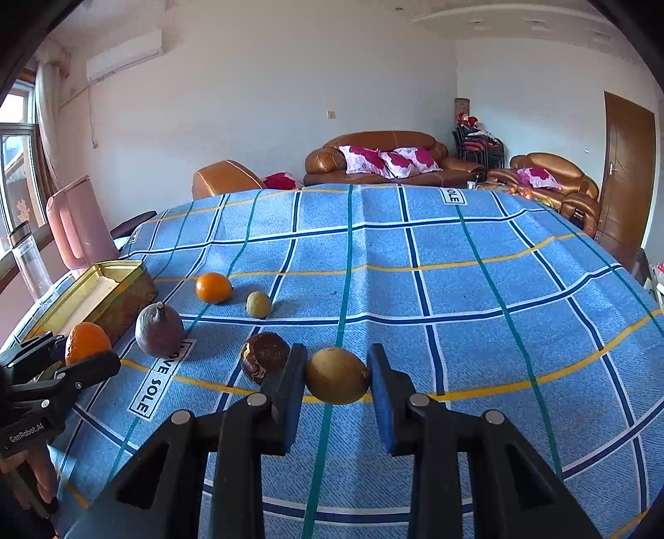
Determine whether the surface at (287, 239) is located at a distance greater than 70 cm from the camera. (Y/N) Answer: N
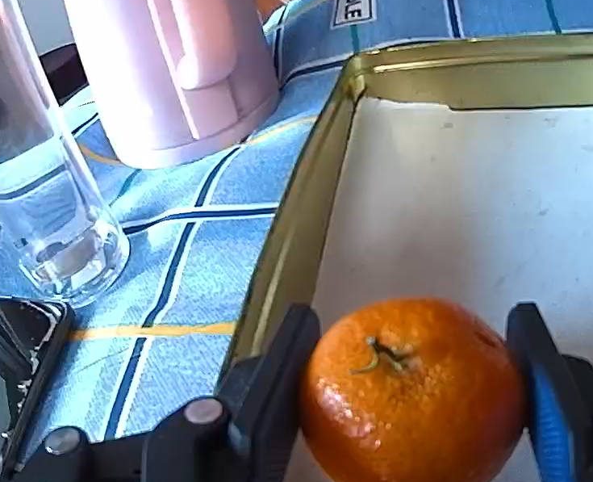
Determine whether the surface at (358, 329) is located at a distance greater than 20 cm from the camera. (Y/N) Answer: N
